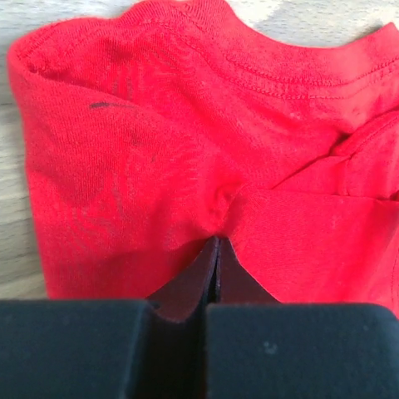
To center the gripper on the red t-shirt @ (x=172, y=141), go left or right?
left
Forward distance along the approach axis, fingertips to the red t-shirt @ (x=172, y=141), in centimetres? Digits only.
1.6
